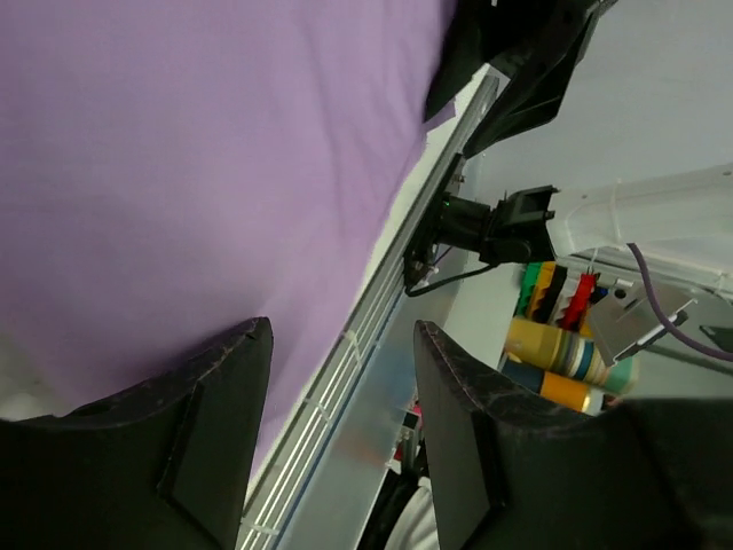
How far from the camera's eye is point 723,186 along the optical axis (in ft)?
1.33

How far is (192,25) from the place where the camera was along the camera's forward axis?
14.1 cm

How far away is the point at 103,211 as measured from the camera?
0.433ft

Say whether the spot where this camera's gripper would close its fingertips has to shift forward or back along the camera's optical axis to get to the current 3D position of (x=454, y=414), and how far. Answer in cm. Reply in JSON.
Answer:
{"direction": "back", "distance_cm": 6.9}

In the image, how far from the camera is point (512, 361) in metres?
2.76

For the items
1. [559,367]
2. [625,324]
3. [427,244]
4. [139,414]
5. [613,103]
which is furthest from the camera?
[559,367]

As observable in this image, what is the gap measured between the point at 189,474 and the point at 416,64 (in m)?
0.30

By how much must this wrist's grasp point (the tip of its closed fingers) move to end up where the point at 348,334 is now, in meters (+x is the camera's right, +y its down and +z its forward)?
(-0.003, 0.032, 0.255)

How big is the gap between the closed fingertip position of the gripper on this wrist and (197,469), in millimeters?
75

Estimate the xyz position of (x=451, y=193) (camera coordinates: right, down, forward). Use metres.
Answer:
(0.127, -0.117, 0.609)

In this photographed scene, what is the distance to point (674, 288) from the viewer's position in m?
0.82

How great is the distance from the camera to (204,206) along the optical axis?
17.0 centimetres

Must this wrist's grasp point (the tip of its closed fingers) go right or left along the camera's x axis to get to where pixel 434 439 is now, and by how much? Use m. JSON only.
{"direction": "right", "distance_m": 0.023}

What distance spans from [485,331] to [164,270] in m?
2.77

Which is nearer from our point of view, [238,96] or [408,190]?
[238,96]

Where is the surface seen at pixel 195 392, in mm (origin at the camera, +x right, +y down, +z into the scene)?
(-31, 22, 86)

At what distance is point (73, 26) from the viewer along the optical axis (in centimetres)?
11.0

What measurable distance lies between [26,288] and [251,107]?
103 millimetres

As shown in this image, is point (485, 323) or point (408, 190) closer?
point (408, 190)

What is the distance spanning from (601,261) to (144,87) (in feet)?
2.90

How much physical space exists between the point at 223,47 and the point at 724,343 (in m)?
1.13

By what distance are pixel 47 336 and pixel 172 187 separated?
0.06 metres

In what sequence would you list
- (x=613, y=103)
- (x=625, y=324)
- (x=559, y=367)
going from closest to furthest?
(x=613, y=103), (x=625, y=324), (x=559, y=367)

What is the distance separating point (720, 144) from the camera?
0.64 meters

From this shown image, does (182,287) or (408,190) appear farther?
(408,190)

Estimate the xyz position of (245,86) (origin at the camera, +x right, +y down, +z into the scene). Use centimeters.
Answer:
(-4.3, -7.4, 17.1)

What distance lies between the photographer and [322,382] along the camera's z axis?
0.37 meters
